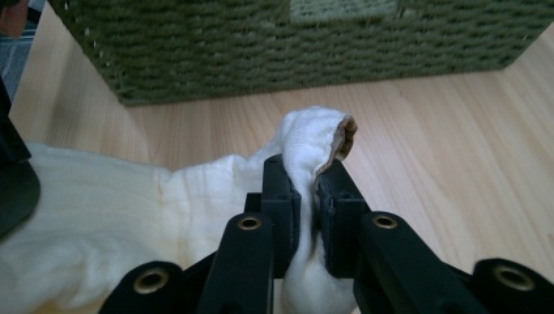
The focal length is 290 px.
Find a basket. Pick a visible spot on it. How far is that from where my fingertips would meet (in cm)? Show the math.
Where the fingertips would meet: pixel (299, 173), depth: about 11.2 cm
Basket: pixel (174, 50), depth: about 21.0 cm
Ahead = object depth - fingertip depth = 21.0 - 11.2 = 9.8 cm
Right of the fingertips: about -8.5 cm
Down from the fingertips: about -8.5 cm
Straight-line distance = sqrt(ahead^2 + right^2 + down^2) = sqrt(9.8^2 + (-8.5)^2 + (-8.5)^2) = 15.5 cm
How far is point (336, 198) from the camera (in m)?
0.073
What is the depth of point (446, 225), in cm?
21.2
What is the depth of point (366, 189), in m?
0.224
